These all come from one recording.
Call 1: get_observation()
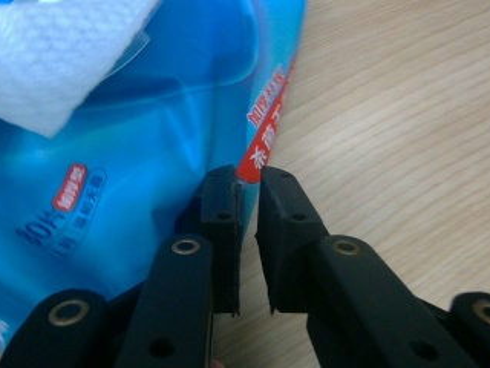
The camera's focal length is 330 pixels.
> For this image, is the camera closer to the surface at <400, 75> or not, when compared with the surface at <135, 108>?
No
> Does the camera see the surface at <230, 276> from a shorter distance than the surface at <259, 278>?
Yes
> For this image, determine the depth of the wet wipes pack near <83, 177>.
Looks like 13.3 centimeters.
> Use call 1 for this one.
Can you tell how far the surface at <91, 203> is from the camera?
It's roughly 12.7 centimeters from the lens.
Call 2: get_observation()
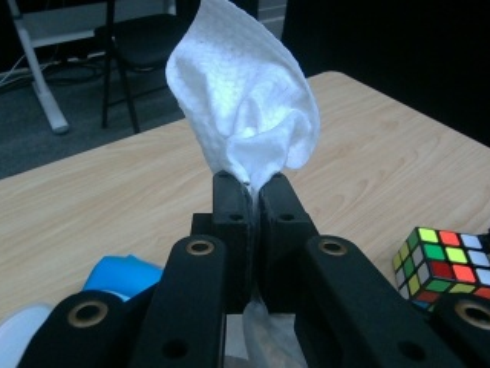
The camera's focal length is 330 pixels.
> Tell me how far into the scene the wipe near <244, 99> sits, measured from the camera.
11.4 centimeters.
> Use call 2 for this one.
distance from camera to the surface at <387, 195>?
The depth is 43.4 centimeters.
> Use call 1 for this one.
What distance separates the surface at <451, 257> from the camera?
Approximately 12.8 centimeters.
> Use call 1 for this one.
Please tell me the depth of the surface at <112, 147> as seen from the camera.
13.9 centimeters.
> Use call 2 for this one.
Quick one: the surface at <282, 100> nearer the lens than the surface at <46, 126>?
Yes
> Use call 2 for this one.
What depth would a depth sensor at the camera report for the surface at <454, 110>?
I'd say 100.2 centimeters.
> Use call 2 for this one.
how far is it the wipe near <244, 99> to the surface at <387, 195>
My estimate is 36.9 centimeters.
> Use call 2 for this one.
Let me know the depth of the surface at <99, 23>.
The camera is 165.1 centimeters from the surface at <99, 23>.
